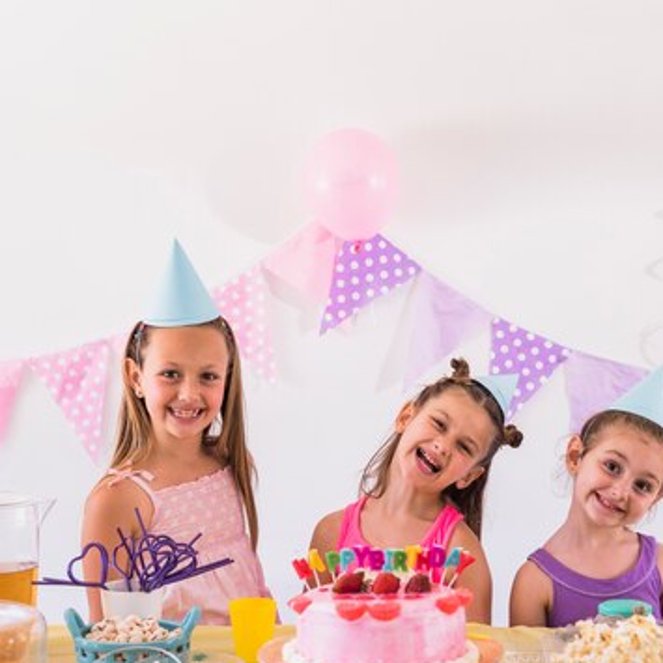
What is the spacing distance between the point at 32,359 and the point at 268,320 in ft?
1.71

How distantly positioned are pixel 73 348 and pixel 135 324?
1.04 ft

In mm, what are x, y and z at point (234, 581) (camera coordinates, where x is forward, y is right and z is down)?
(2729, -174, 450)

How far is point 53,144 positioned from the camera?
3.29 meters

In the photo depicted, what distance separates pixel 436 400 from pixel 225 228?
83 cm

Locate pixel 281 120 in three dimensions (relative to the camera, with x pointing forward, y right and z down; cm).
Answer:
(326, -11, -46)

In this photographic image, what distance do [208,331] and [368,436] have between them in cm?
73

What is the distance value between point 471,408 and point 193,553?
2.45ft

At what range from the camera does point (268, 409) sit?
3.30 metres

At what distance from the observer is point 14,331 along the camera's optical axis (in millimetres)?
3304

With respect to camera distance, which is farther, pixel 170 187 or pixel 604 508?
pixel 170 187

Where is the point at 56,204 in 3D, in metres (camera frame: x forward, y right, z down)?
(3.28, -0.60, -0.28)

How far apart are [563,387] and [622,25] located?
2.65 feet

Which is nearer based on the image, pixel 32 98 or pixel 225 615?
pixel 225 615

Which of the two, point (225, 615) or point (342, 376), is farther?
point (342, 376)

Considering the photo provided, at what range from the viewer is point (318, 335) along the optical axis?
3291mm

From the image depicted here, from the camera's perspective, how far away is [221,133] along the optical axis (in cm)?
327

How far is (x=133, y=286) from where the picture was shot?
3.29 metres

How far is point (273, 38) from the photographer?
325cm

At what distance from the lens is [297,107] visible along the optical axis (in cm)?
326

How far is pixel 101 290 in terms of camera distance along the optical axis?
10.8 ft
